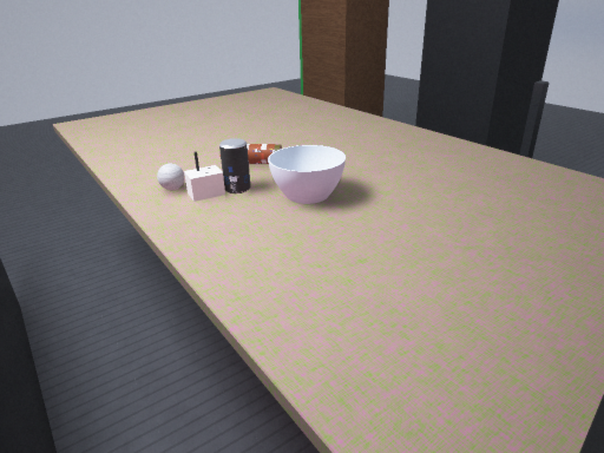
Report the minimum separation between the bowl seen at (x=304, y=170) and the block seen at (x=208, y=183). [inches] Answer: about 4.6 inches
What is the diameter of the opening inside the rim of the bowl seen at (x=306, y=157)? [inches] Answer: about 6.9 inches
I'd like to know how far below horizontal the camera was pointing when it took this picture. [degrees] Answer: about 28°
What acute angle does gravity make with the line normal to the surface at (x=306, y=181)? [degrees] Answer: about 77°
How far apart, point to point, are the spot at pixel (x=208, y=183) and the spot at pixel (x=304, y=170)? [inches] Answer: about 9.6 inches
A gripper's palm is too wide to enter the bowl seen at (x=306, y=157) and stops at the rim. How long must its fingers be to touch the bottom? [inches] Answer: about 3.5 inches
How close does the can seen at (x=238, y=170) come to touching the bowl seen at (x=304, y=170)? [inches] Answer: about 2.3 inches
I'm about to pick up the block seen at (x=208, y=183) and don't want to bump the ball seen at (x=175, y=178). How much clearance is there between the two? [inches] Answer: about 0.7 inches
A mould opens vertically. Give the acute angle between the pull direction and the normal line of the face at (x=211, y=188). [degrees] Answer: about 90°
